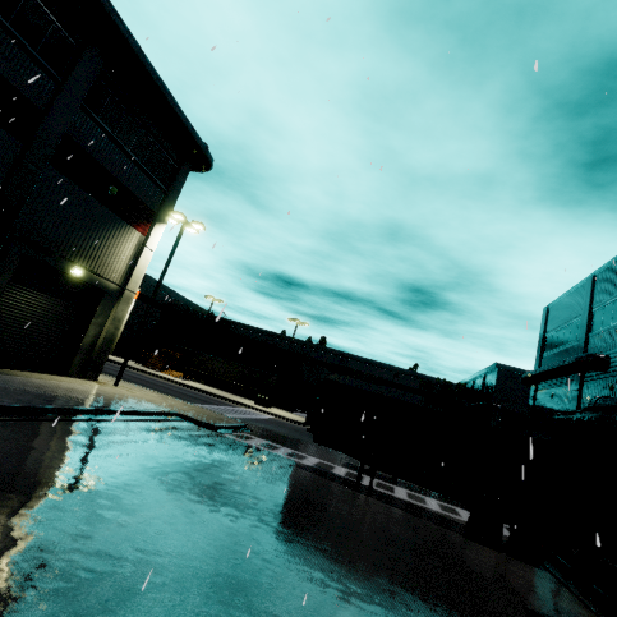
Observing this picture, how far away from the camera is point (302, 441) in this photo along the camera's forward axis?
1040 inches

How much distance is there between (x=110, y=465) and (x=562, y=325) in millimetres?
30358

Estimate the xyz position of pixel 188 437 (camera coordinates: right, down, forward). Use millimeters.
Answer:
(-4508, 4800, 15950)

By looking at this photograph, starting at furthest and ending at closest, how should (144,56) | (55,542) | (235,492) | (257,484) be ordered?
(144,56) > (257,484) > (235,492) > (55,542)

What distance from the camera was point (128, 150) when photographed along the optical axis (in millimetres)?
19591

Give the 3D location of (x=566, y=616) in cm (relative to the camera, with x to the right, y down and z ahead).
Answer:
(555, 658, 908)

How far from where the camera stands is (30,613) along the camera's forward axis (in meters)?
4.32

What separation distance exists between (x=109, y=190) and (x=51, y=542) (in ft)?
55.8

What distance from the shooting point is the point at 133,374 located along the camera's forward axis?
36866 mm

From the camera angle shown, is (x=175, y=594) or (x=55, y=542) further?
(x=55, y=542)

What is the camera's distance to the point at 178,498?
8900mm

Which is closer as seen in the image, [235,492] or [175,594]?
[175,594]

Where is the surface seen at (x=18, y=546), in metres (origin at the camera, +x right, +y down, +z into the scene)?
(-3.59, 2.92, 5.42)

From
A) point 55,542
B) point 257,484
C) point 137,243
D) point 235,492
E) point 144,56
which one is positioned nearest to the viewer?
point 55,542

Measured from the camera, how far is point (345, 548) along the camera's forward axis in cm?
903

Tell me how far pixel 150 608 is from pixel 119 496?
3530 mm

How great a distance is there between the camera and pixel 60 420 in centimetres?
1235

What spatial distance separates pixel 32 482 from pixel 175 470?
3.90 metres

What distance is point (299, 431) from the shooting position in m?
32.9

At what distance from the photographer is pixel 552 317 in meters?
31.8

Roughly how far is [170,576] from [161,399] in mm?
18316

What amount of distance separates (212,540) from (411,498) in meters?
12.8

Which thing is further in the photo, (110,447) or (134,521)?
(110,447)
